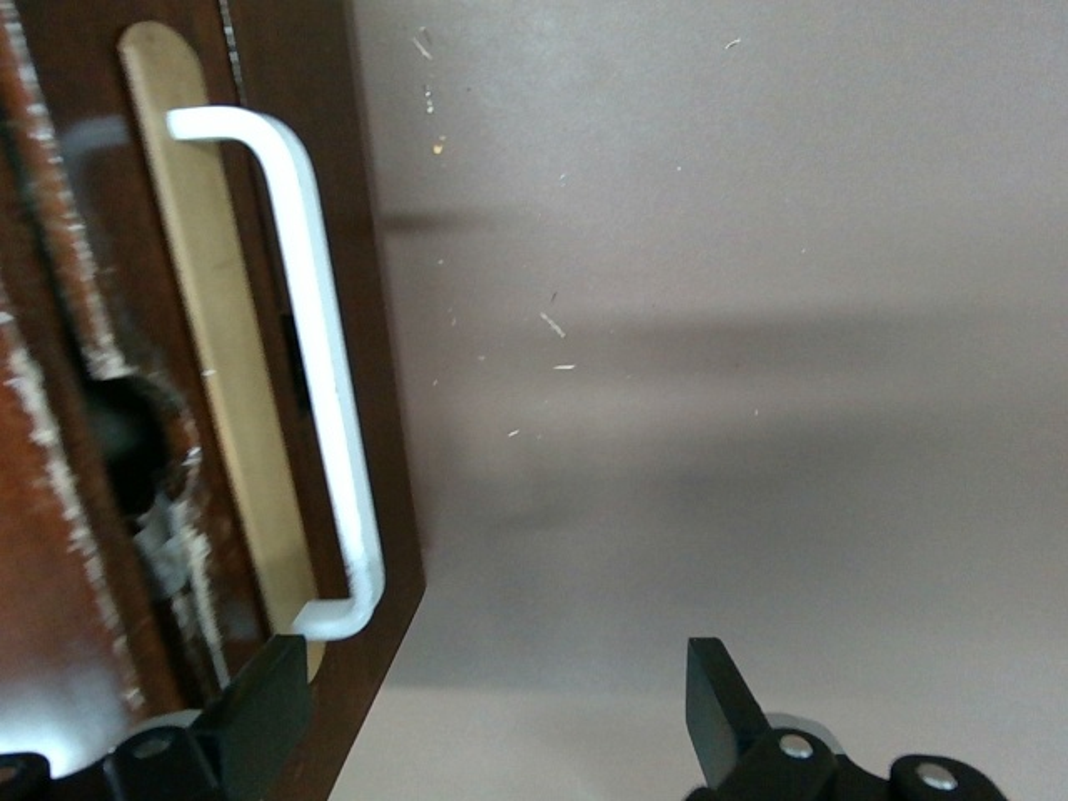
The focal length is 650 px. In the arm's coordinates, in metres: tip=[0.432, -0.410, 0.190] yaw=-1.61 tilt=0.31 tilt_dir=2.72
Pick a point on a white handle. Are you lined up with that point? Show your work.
White handle: pixel (276, 146)
Going straight down, the gripper lands at: (562, 390)
Offset right in the picture ≈ -0.063 m
Offset up in the picture ≈ 0.121 m
Picture right, in the arm's axes = (cos(yaw), sin(yaw)) = (cos(-1.61), sin(-1.61)) = (-0.039, -0.999)
Picture up, in the arm's axes = (-sin(yaw), cos(yaw)) = (0.999, -0.039)
Move = offset right * picture right + offset up * picture up = -0.063 * (-0.039, -0.999) + 0.121 * (0.999, -0.039) = (0.123, 0.058) m
New position = tip + move = (0.432, -0.410) + (0.123, 0.058) = (0.555, -0.352) m
Distance to move = sqrt(0.123^2 + 0.058^2) = 0.136 m
Lined up (within 0.02 m)? 0.136 >= 0.02, so no
